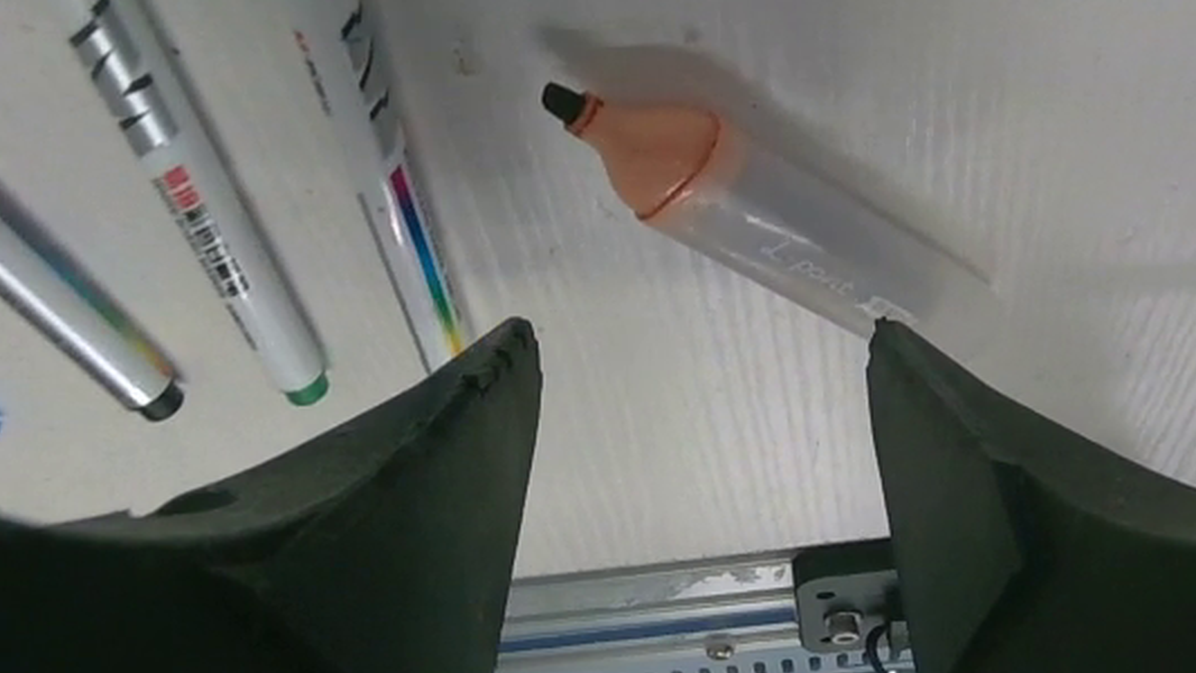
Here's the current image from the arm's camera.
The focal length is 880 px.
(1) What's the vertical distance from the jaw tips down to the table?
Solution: around 1.0 inches
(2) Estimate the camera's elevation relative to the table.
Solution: around 4.7 inches
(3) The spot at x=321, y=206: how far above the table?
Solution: around 0.0 inches
